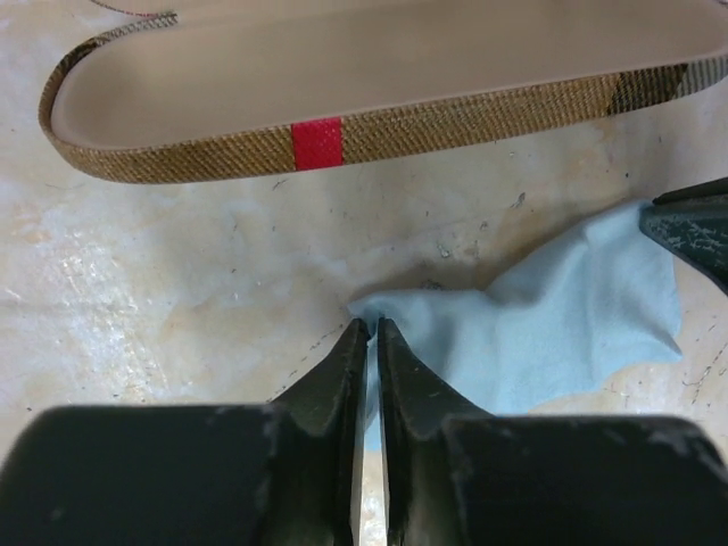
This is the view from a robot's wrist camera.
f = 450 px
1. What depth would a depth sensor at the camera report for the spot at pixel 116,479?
about 3.1 centimetres
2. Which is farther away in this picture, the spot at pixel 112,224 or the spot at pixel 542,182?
the spot at pixel 542,182
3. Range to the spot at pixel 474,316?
about 15.4 centimetres
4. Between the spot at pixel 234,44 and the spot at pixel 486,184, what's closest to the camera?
the spot at pixel 234,44
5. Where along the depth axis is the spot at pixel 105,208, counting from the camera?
about 12.9 centimetres
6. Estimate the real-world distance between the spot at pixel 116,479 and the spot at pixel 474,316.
about 13.4 centimetres
